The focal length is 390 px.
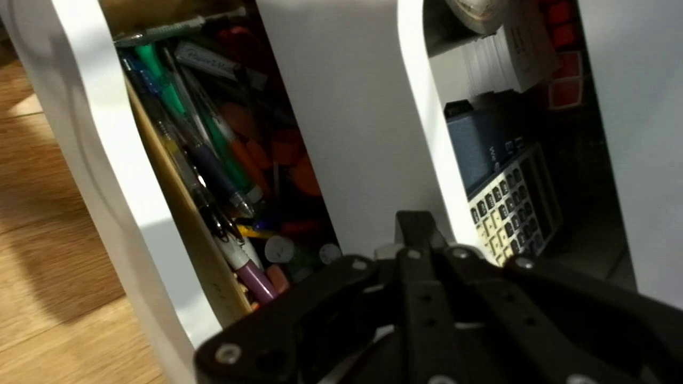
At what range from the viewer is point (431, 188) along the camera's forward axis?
168 mm

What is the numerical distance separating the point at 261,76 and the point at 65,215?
41.7 centimetres

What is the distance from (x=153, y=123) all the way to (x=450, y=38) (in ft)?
0.632

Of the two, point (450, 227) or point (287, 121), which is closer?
point (450, 227)

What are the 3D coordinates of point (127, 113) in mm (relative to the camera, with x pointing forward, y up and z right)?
(183, 38, -101)

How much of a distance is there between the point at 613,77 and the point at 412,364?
0.741 feet

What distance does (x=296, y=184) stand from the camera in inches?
11.27

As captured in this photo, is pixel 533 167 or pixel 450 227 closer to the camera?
pixel 450 227

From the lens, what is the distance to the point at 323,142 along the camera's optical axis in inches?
8.38

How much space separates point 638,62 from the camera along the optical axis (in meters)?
0.211

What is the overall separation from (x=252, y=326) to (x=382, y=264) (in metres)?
0.051

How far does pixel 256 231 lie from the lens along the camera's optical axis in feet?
0.908

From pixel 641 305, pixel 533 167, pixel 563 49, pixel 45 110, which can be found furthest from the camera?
pixel 563 49

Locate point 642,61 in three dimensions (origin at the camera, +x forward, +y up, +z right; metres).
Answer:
(0.209, 0.071, 0.160)

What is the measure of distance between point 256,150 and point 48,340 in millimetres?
445

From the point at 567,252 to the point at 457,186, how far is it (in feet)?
0.672

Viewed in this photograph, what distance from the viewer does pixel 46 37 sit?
18.2cm

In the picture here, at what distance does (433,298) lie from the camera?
97 mm

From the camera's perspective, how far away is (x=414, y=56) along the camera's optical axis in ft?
0.522

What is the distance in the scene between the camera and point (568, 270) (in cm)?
11.6

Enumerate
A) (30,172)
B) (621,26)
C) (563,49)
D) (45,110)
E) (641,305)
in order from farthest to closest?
(30,172), (563,49), (45,110), (621,26), (641,305)

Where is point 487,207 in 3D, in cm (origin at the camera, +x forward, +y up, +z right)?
(24.6, -0.8, 9.0)

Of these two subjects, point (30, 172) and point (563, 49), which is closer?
point (563, 49)
